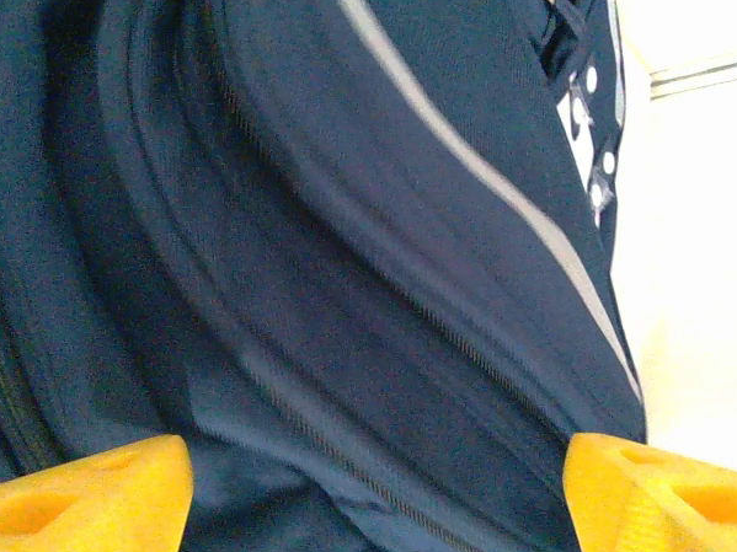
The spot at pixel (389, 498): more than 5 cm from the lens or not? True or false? true
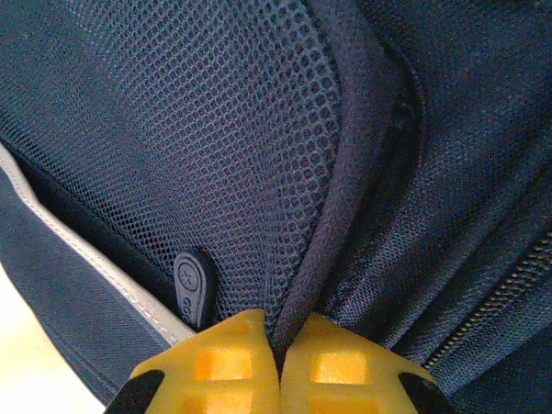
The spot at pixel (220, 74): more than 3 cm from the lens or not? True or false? true
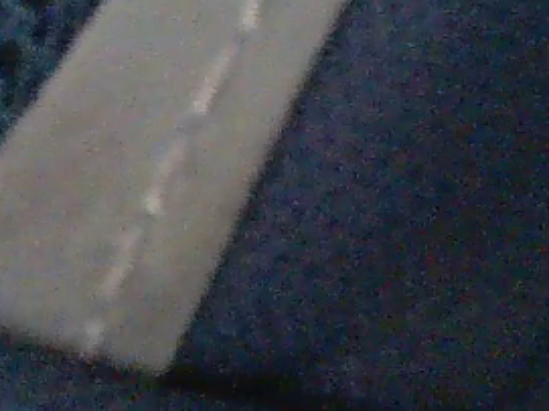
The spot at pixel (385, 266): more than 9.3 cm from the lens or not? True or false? false
